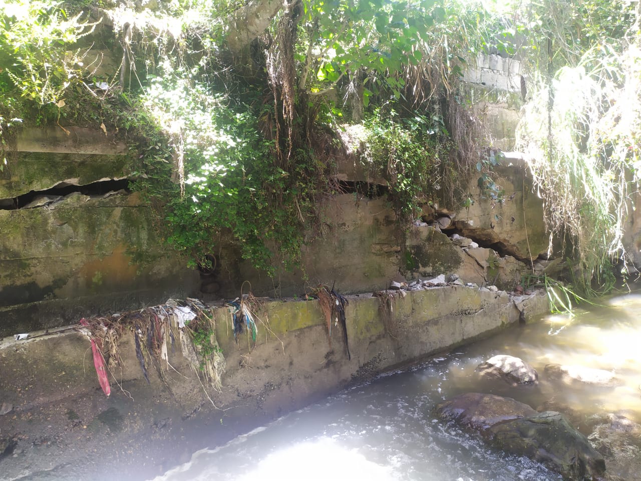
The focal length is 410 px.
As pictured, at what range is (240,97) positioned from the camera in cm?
456

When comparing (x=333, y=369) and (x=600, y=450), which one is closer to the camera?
(x=600, y=450)

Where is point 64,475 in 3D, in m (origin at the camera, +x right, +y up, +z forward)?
(-1.80, -1.65, 2.88)

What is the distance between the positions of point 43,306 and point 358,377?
331 cm

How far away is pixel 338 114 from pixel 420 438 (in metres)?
3.74

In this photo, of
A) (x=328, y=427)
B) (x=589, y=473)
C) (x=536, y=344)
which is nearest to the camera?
(x=589, y=473)

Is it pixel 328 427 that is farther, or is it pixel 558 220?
pixel 558 220

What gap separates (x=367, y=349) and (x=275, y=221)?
1944 millimetres

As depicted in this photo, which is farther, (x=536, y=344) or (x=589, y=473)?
(x=536, y=344)

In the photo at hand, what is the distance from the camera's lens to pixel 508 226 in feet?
23.1

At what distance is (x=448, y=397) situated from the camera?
179 inches

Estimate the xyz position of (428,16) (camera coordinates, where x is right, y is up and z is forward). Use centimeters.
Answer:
(98, 204, 372)

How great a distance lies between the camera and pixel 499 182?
22.7ft

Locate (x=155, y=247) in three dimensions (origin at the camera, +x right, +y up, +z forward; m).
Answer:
(-1.65, -0.07, 4.10)

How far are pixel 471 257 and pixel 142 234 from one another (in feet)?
16.3

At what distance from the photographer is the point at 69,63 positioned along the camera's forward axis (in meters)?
3.55

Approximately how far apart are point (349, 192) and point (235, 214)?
6.78ft

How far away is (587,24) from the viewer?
6125 mm

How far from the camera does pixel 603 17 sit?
6.41m

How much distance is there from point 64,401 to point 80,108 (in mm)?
2377

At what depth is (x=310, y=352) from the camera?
4418mm

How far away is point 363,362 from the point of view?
192 inches

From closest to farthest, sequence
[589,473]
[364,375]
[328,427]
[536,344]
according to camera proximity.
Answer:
[589,473] → [328,427] → [364,375] → [536,344]
